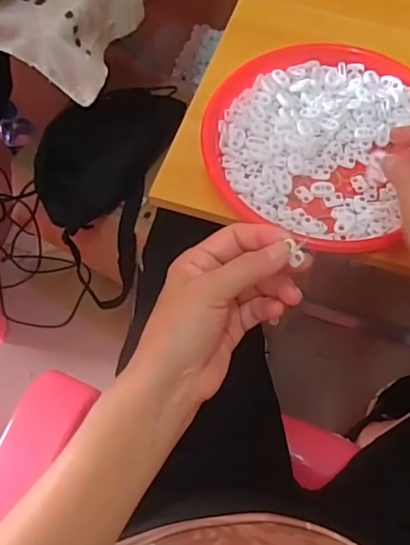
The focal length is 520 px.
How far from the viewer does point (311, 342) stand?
0.902m

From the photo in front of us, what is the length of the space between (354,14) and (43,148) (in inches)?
18.32

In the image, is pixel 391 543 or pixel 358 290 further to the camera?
pixel 358 290

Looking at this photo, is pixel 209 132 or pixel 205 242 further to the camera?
pixel 209 132

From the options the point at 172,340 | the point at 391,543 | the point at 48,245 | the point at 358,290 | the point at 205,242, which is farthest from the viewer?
the point at 48,245

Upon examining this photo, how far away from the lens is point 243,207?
1.549 ft

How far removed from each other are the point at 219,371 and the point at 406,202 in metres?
0.184

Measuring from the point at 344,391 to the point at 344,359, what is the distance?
5.7 centimetres

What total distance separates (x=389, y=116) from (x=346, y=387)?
521 mm

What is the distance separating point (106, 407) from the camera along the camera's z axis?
0.318 metres

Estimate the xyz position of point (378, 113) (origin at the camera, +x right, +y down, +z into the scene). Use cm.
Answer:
(17.2, -15.4, 51.3)

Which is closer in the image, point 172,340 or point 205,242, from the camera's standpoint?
point 172,340

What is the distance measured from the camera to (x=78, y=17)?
613mm

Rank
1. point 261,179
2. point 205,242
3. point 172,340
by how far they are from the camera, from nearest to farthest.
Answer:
1. point 172,340
2. point 205,242
3. point 261,179

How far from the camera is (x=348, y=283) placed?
864 mm

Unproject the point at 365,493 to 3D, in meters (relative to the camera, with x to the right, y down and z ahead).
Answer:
(0.191, 0.263, 0.586)

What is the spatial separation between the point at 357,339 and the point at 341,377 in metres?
0.073

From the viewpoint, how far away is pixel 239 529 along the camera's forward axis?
1.188ft

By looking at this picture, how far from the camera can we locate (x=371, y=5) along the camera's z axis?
0.649m

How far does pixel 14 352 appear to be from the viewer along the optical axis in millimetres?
957

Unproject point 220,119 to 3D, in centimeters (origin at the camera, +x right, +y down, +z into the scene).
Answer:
(1.7, -14.4, 51.5)

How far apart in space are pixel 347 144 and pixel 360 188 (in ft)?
0.160

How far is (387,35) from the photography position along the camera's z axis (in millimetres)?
630
